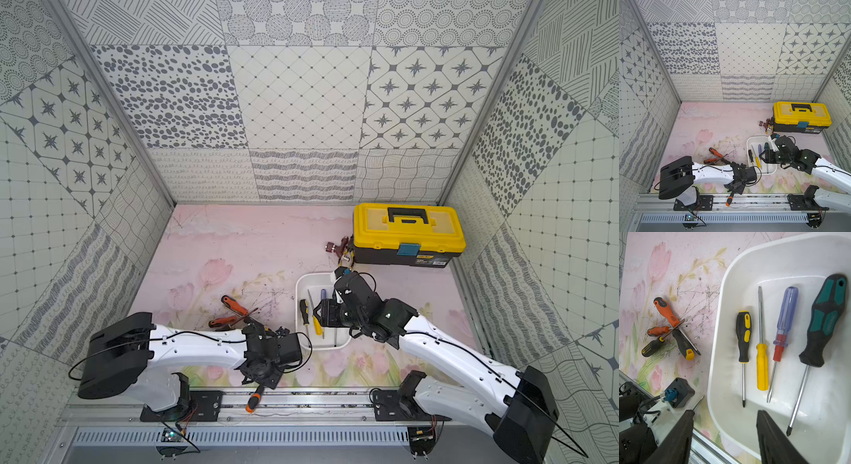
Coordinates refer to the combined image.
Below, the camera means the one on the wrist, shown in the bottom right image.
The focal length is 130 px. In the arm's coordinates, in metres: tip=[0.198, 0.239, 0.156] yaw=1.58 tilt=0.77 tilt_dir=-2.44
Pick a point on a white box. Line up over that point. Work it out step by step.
White box: at (791, 262)
Where the gripper would land: (769, 386)
Gap right in the picture ≈ 0.041 m
Gap up in the picture ≈ 0.164 m
Picture right, in the arm's axes = (cos(yaw), sin(yaw)) = (cos(1.58), sin(1.58)) = (-0.009, 1.000)
Picture up, in the arm's axes = (-sin(yaw), cos(yaw)) = (-1.000, -0.009)
Move = gap right * picture right + gap up * picture up = 0.041 * (-0.009, 1.000) + 0.164 * (-1.000, -0.009) = (-0.164, 0.040) m
Goal = tip + move = (0.198, 0.239) + (-0.164, 0.040) = (0.034, 0.279) m
Distance to move = sqrt((-0.164)^2 + 0.040^2) = 0.169 m
Lined up to begin with (within 0.02 m)? 0.169 >= 0.02, so no
